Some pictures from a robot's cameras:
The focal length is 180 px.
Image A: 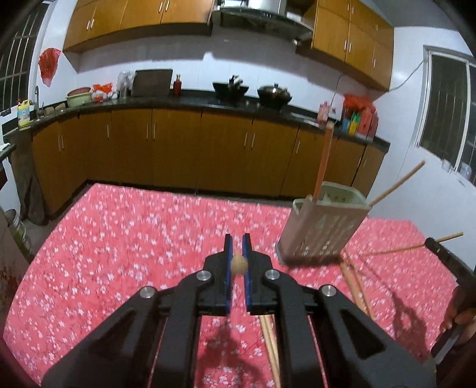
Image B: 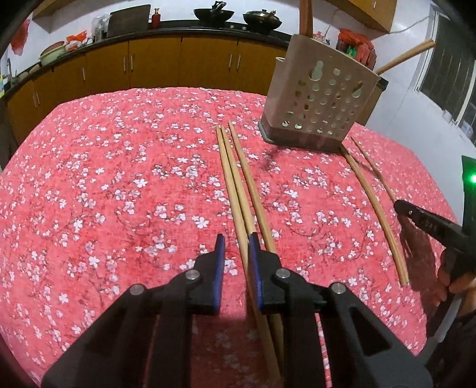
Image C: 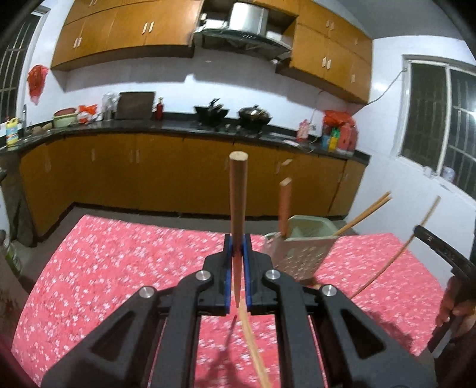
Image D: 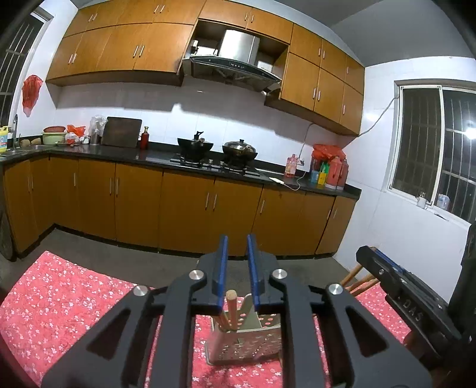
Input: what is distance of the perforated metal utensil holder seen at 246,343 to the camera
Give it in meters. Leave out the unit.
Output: 0.19
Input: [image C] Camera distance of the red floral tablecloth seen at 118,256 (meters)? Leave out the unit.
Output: 0.32
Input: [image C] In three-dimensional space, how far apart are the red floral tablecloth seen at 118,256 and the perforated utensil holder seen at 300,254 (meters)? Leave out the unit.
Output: 0.37
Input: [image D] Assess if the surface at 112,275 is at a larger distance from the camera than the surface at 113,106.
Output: no
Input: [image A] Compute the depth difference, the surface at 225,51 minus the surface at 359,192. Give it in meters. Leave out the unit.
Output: -0.34
